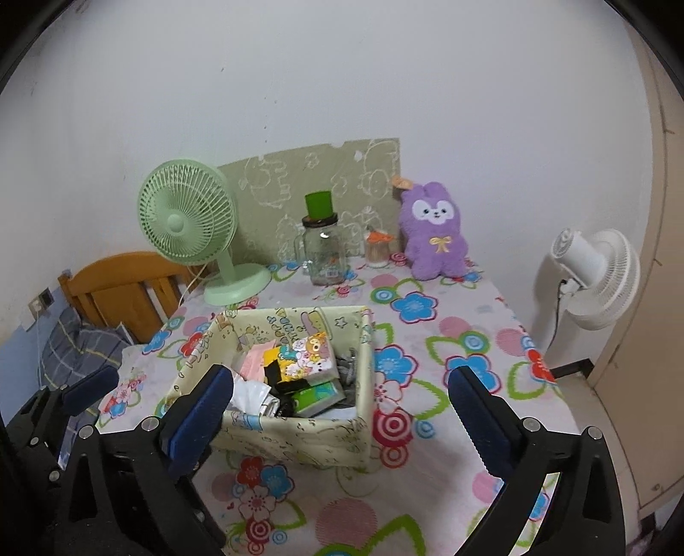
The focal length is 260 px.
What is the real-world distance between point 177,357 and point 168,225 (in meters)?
0.24

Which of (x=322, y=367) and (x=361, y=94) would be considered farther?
(x=361, y=94)

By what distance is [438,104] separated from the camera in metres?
0.45

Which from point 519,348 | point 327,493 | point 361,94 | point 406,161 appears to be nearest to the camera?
point 327,493

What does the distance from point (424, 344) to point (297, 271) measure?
0.37 metres

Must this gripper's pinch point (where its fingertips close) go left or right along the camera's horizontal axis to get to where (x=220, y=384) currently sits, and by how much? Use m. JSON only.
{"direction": "left", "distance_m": 0.051}

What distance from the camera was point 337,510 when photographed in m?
0.19

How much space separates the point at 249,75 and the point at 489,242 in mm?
744

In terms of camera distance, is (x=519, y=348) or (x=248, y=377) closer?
(x=248, y=377)

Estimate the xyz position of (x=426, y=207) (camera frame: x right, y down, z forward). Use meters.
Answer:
(0.180, -0.179, 0.512)

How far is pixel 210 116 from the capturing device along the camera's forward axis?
1.579 feet

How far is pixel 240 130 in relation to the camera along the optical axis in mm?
507

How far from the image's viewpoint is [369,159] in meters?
0.54

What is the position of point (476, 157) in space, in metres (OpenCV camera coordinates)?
(0.330, -0.326, 0.512)

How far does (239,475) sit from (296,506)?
0.247 ft

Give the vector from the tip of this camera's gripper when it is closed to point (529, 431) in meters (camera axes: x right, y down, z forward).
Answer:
(0.058, 0.007, -0.071)

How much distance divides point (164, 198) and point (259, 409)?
0.40 meters

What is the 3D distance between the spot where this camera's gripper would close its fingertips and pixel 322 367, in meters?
0.12

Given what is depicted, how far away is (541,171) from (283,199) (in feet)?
2.28

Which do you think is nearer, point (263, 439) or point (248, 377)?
point (263, 439)

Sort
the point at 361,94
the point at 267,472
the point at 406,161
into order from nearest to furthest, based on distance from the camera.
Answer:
the point at 267,472
the point at 361,94
the point at 406,161

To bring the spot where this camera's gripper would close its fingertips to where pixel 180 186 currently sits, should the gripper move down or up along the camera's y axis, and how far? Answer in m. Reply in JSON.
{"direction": "up", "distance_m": 0.220}

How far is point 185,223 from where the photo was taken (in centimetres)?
39.8

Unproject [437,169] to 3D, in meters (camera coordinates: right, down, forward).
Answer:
(0.229, -0.289, 0.540)

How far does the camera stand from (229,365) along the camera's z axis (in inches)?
12.46

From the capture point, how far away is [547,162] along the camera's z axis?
479mm

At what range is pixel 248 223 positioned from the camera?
63.6 centimetres
